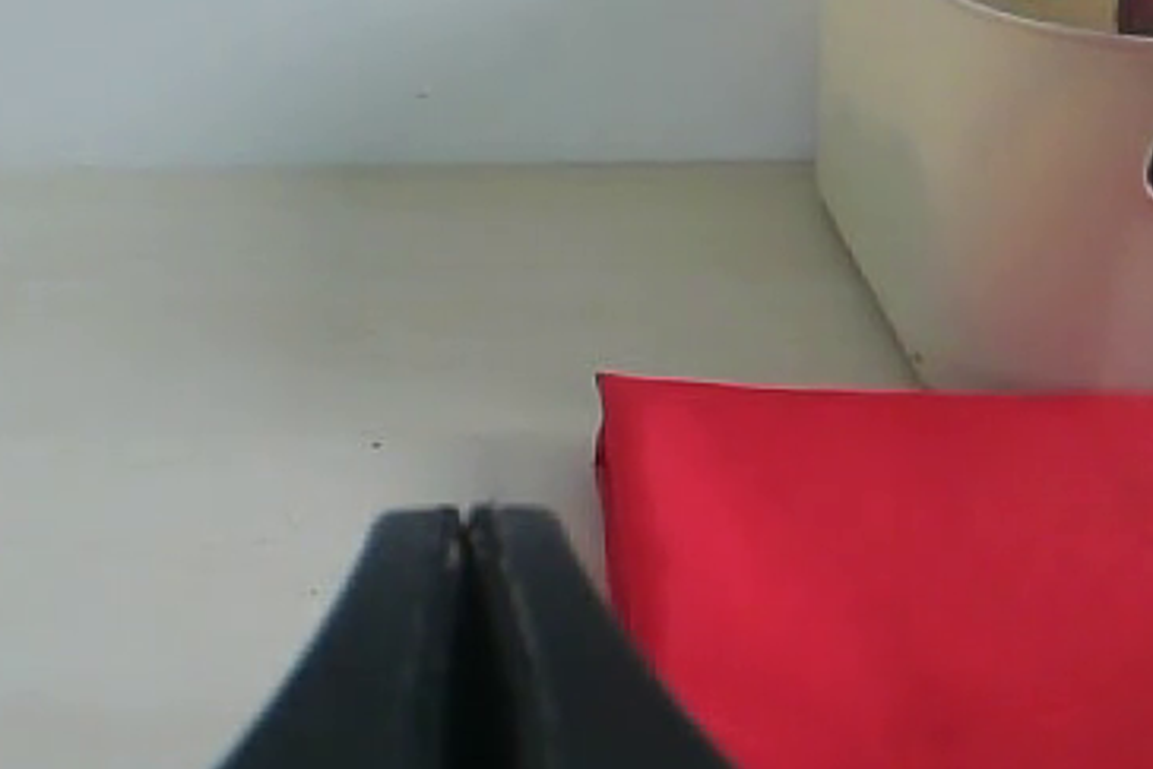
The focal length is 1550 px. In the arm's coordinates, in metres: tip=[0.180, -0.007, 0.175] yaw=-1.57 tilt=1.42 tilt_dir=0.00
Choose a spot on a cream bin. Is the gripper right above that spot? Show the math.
Cream bin: at (1126, 210)
Going straight down, the gripper lands: below the image
Gap right in the image ~ 0.198 m
Gap up in the image ~ 0.318 m
Image right, in the arm's axes = (cos(yaw), sin(yaw)) = (cos(-1.57), sin(-1.57)) = (0.001, -1.000)
Image up, in the arm's axes = (-sin(yaw), cos(yaw)) = (1.000, 0.001)
Move = gap right * image right + gap up * image up = 0.198 * (0.001, -1.000) + 0.318 * (1.000, 0.001) = (0.318, -0.198) m
New position = tip + move = (0.180, -0.007) + (0.318, -0.198) = (0.498, -0.205) m
Distance to move = sqrt(0.318**2 + (-0.198)**2) = 0.375 m
Lined up (within 0.02 m)? 0.375 >= 0.02, so no
